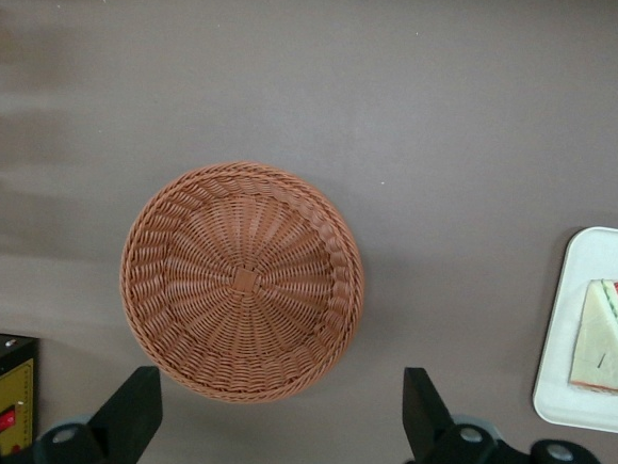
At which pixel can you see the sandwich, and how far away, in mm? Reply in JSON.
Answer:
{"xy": [612, 337], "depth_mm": 469}

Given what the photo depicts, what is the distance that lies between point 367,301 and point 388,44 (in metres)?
0.32

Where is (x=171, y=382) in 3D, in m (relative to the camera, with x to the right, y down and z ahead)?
(-0.191, 0.208, 0.569)

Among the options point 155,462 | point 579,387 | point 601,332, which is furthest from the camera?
point 155,462

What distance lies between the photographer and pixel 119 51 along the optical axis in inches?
20.53

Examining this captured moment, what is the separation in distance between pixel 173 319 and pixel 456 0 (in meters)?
0.53

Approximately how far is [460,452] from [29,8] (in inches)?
26.02

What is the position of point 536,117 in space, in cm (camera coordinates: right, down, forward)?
(27.7, -13.9, 49.9)

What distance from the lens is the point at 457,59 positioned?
497 mm

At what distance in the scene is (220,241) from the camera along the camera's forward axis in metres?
0.53

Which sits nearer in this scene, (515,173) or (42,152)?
(515,173)

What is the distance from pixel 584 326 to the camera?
0.51 meters

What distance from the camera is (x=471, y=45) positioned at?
1.623 ft

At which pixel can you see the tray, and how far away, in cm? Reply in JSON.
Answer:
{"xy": [601, 252], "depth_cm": 51.0}

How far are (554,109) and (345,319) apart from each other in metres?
0.36

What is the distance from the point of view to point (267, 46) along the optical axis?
0.51 meters

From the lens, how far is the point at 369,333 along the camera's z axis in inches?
21.38

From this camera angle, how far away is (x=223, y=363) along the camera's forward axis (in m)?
0.54

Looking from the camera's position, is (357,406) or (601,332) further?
(357,406)

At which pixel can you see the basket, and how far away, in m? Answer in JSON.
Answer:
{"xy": [241, 282], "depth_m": 0.530}
